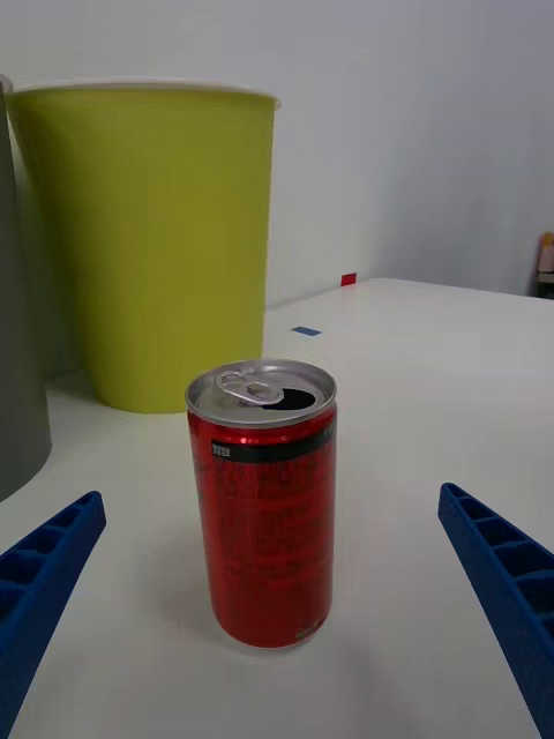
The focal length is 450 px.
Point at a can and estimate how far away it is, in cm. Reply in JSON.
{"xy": [264, 453], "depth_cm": 14.0}
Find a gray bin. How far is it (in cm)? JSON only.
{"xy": [23, 413], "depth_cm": 27.8}
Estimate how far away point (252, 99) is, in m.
0.303
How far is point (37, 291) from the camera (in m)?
0.412
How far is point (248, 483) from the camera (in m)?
0.144
